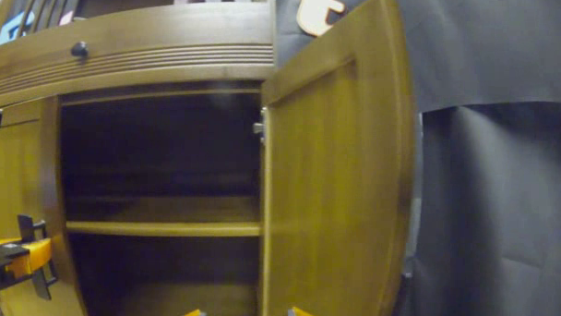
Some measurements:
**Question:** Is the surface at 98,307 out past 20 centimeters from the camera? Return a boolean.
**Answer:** True

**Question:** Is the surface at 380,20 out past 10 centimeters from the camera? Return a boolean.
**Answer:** True

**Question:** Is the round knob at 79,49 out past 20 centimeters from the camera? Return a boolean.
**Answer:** True

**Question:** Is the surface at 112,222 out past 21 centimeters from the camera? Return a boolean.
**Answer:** True

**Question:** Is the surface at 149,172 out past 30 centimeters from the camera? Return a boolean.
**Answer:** True

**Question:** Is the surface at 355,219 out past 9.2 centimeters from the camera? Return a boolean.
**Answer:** True

